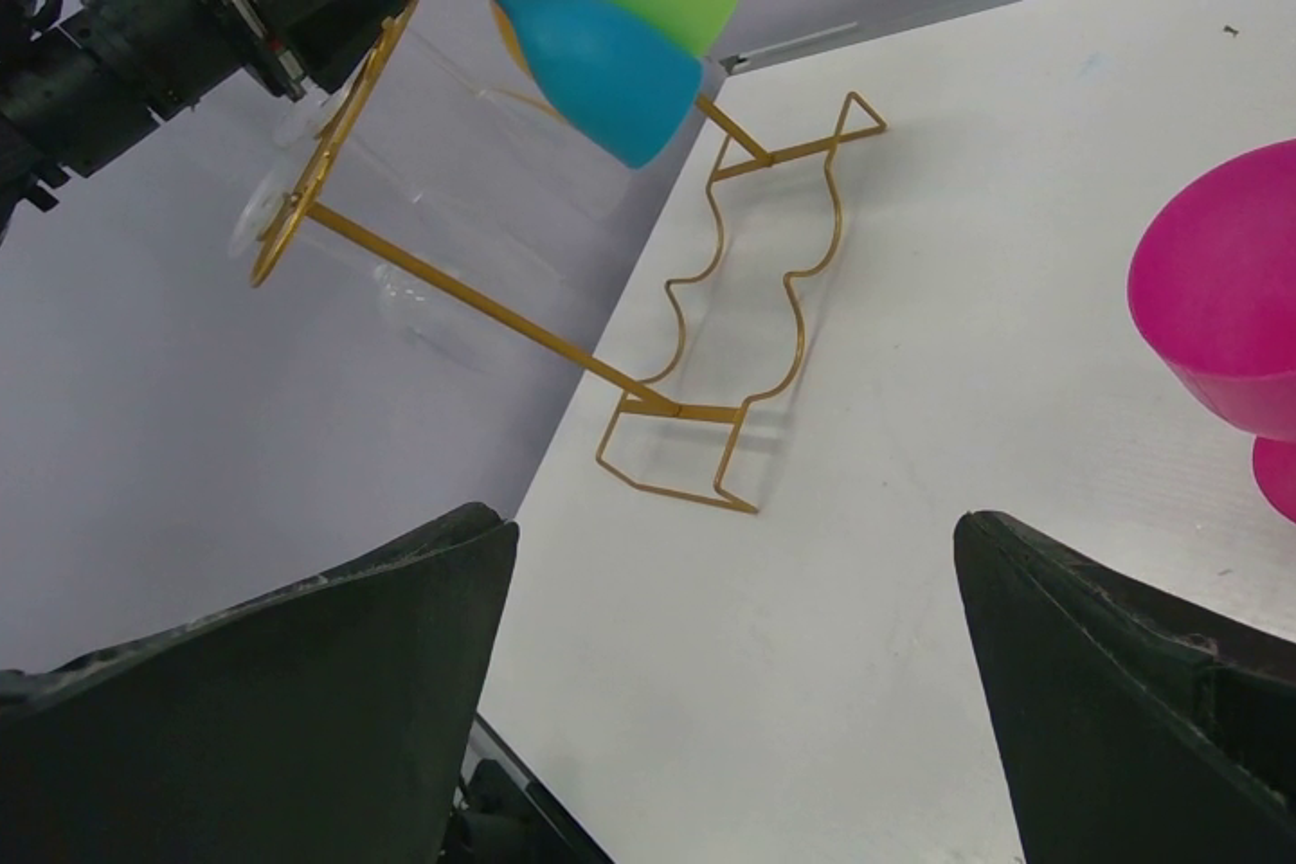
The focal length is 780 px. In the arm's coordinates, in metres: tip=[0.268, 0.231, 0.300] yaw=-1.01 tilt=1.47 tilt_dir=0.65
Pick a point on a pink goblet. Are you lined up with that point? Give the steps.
Pink goblet: pixel (1293, 260)
Where the gripper would land if lowered straight down: (1181, 745)
Error right in the picture ~ 0.108 m
Error up in the picture ~ 0.133 m
Picture right, in the arm's axes = (cos(yaw), sin(yaw)) = (cos(-1.01), sin(-1.01)) = (0.532, -0.847)
Picture up, in the arm's axes = (-sin(yaw), cos(yaw)) = (0.847, 0.532)
Move = error right * picture right + error up * picture up = 0.108 * (0.532, -0.847) + 0.133 * (0.847, 0.532) = (0.170, -0.021) m
Goal = tip + move = (0.268, 0.231) + (0.170, -0.021) = (0.438, 0.210) m
Length of the move = sqrt(0.170**2 + (-0.021)**2) = 0.171 m
Lined up (within 0.02 m)? 0.171 >= 0.02, so no
